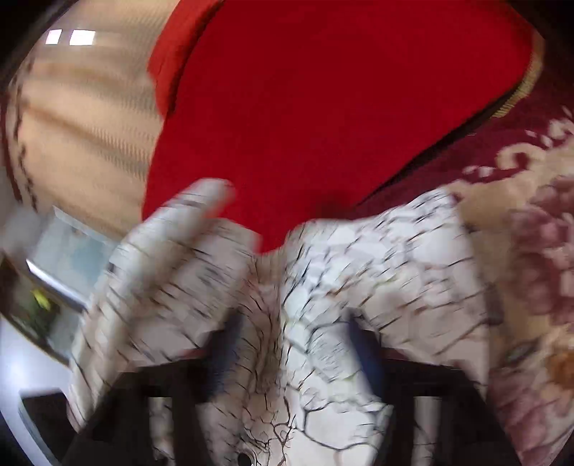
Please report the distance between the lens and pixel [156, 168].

roughly 24.9 inches

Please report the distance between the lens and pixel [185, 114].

roughly 17.9 inches

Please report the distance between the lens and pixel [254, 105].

roughly 14.4 inches

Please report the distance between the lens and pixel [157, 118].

roughly 25.5 inches

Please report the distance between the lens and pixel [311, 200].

roughly 15.8 inches

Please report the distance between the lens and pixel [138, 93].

roughly 21.3 inches

